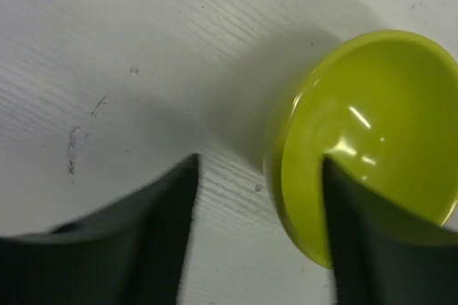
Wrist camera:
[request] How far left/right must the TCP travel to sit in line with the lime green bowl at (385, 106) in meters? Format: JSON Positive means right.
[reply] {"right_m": 0.068}
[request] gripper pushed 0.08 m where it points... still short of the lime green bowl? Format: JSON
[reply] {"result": false}
